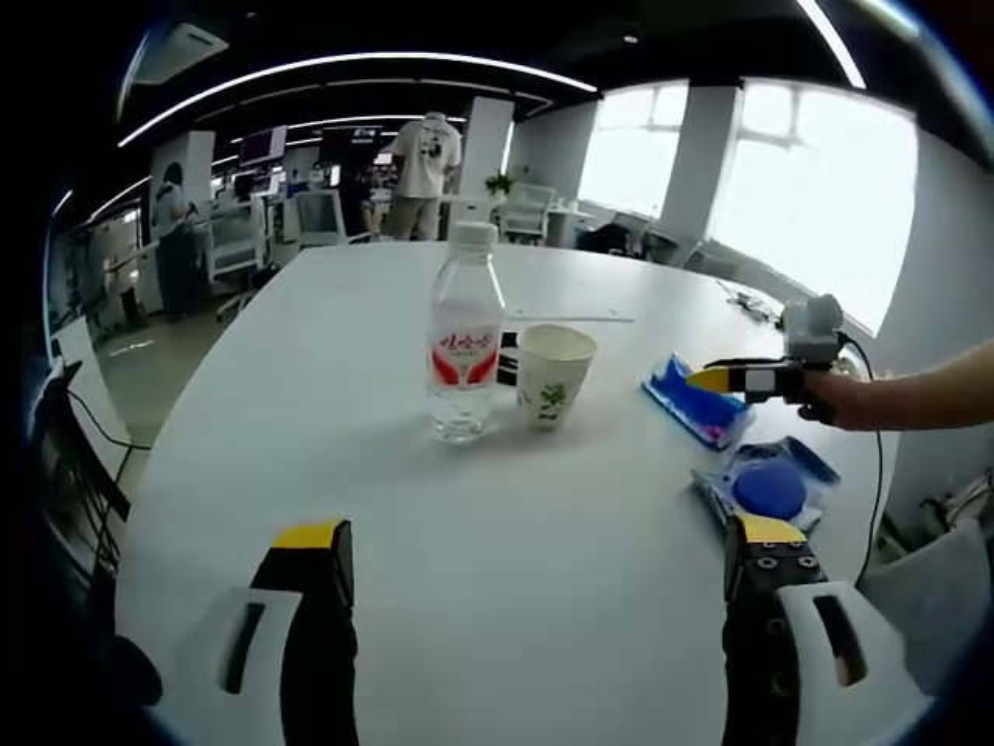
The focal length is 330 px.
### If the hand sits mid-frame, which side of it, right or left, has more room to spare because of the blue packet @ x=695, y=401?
Left.

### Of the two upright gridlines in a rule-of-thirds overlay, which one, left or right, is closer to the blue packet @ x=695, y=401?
Right.

